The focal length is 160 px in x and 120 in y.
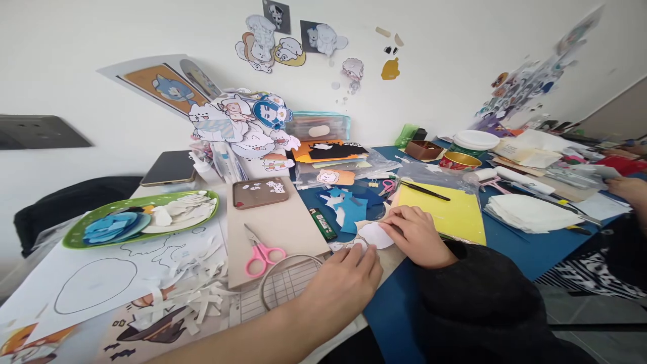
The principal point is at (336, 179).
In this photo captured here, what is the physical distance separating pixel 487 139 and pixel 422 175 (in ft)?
1.040

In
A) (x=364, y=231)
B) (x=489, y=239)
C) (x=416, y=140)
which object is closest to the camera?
(x=364, y=231)

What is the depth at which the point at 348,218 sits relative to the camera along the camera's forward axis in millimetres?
308

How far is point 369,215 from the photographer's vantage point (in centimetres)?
33.3

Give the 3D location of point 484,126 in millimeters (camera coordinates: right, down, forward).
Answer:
(883, -423, 958)

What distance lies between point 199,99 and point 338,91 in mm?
353

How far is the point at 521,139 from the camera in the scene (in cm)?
55.3

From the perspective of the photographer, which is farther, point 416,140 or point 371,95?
point 416,140

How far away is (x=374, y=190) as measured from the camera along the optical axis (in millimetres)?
409

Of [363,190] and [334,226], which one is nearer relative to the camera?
[334,226]

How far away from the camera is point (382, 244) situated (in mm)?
274

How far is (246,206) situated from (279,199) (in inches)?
2.37

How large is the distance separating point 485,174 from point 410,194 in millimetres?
333

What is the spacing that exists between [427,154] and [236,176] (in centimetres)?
63.2

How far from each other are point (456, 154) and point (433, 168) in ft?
0.520

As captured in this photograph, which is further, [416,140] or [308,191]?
[416,140]

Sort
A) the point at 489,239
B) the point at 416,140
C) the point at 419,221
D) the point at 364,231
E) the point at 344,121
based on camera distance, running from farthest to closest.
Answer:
the point at 416,140 > the point at 344,121 > the point at 489,239 > the point at 364,231 > the point at 419,221

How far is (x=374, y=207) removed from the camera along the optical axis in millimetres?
354

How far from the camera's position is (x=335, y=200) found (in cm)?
34.3

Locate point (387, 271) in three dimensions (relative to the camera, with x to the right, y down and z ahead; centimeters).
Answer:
(7.5, 18.5, 24.2)

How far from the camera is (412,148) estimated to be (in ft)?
2.073

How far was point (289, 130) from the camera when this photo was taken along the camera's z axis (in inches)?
17.44

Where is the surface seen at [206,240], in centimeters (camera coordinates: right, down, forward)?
(-21.0, 13.1, 25.6)
